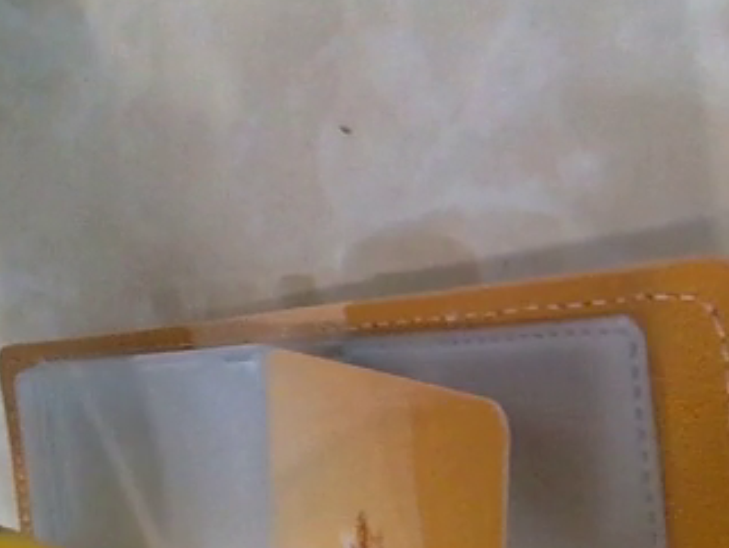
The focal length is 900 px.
Out of pixel (239, 89) and pixel (421, 283), the one further from the camera is pixel (239, 89).
From the viewpoint of this photo, pixel (493, 421) is 10.0 cm away.
From the viewpoint of this photo, pixel (80, 433) is 17.6 cm away.
Of pixel (369, 196) and pixel (162, 169), the lower depth value goes to pixel (369, 196).
